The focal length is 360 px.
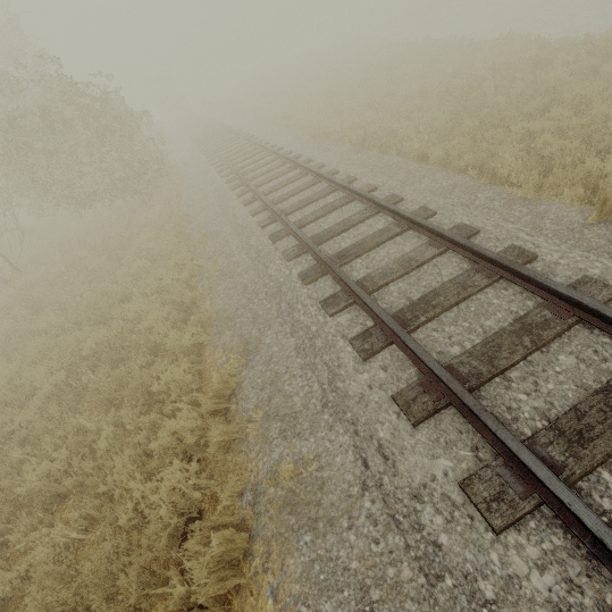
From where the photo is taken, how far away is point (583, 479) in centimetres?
248

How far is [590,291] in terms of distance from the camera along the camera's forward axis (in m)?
3.53

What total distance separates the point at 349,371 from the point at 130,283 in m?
7.55

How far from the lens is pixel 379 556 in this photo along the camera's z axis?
2781 mm

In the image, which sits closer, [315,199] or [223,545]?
[223,545]

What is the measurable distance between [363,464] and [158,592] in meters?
2.18

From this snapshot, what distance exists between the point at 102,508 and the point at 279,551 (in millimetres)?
2401

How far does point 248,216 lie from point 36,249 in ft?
40.8

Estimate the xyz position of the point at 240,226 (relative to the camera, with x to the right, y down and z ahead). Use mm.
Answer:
(-1576, -1954, 8915)

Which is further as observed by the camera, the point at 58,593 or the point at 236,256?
the point at 236,256

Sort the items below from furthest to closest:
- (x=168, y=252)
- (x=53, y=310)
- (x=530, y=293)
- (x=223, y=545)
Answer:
(x=53, y=310) → (x=168, y=252) → (x=530, y=293) → (x=223, y=545)

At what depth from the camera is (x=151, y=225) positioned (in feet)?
42.5

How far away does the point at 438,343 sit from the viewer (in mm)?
3863

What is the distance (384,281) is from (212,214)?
734cm

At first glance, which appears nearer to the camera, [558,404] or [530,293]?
[558,404]

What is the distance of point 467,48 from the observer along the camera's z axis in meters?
16.9

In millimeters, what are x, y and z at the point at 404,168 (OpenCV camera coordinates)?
(2309, -3199, 8188)

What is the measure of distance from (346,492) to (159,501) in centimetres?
197

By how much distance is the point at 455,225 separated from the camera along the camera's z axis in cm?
532

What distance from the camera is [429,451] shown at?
306cm

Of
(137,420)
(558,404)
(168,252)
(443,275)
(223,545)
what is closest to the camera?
(558,404)

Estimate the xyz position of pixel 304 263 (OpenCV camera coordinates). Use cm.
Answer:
(0, -73, 624)

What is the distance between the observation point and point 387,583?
265cm
